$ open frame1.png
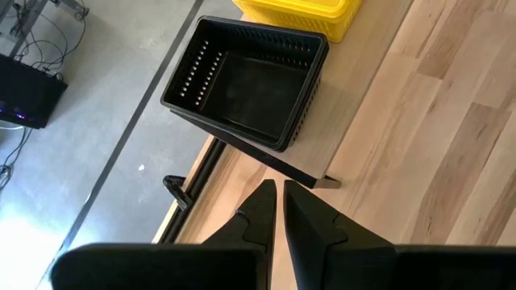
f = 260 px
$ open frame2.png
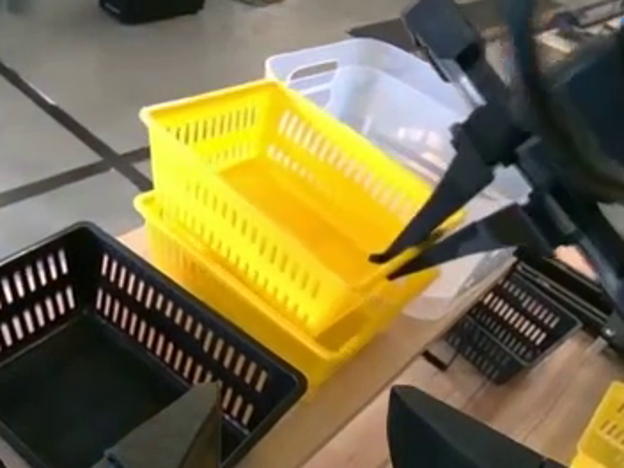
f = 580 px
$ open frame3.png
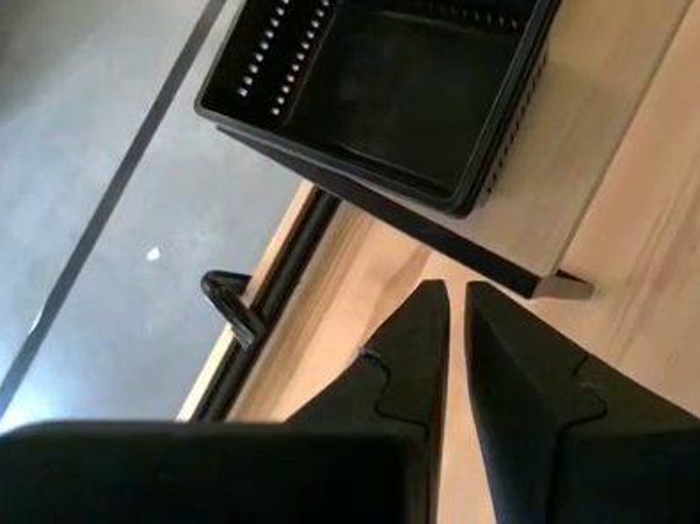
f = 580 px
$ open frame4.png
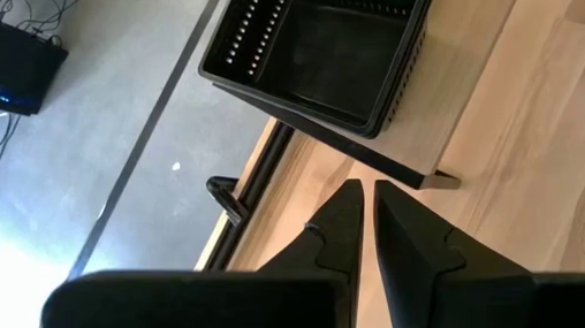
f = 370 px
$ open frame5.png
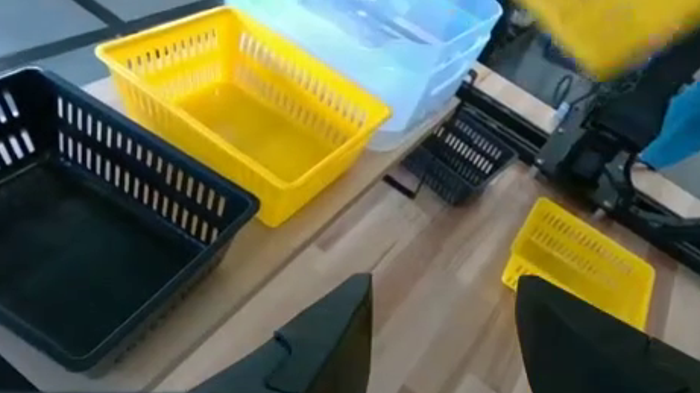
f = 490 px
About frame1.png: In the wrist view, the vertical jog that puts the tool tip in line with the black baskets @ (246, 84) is 1.7 cm up.
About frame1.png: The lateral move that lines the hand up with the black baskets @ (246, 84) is 2.9 cm to the left.
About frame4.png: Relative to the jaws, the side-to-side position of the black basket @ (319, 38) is 3.0 cm to the left.
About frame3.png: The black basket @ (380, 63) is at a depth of 33.8 cm.
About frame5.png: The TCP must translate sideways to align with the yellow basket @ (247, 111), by 13.8 cm to the left.
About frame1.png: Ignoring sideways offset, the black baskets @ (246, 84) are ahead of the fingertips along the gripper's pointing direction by 24.9 cm.
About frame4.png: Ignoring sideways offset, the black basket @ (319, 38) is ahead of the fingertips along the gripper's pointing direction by 25.3 cm.
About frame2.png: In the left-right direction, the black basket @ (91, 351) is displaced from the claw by 10.8 cm to the left.
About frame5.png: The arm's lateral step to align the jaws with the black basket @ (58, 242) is 20.3 cm to the left.
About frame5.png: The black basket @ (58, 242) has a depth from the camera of 26.7 cm.
